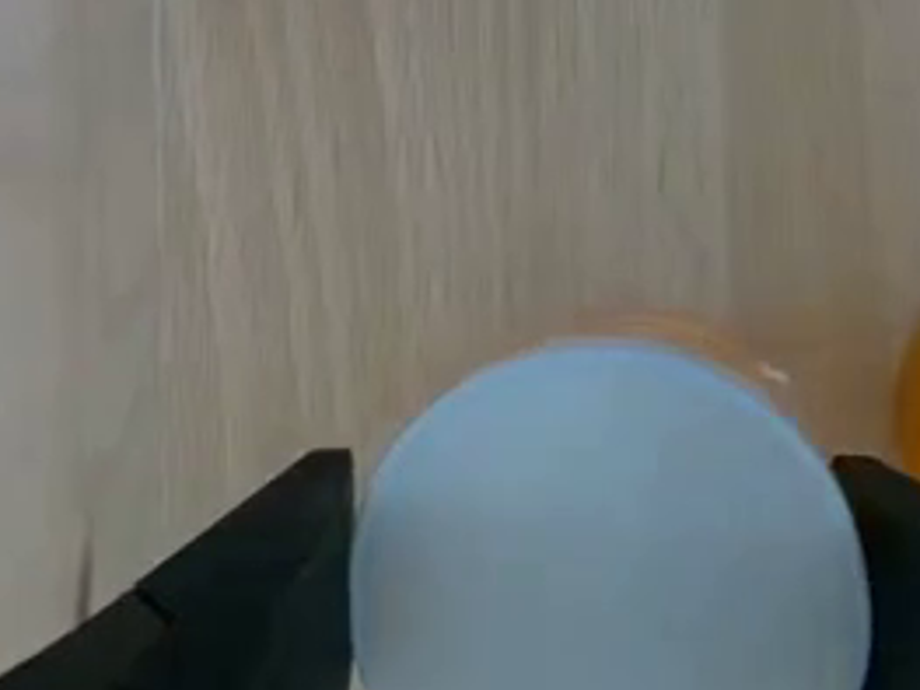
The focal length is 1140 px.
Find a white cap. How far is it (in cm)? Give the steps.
Location: (610, 604)
Opposite edges: (355, 600), (865, 600)
Size in the image = 865 - 355 = 510 px
Physical size ≈ 4.2 cm
Distance from the camera = focal length × physical size / size in the image = 1140 × 4.2 / 510 = 9.4 cm
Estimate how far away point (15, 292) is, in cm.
21.5
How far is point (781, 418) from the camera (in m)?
0.093
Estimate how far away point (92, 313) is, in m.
0.215
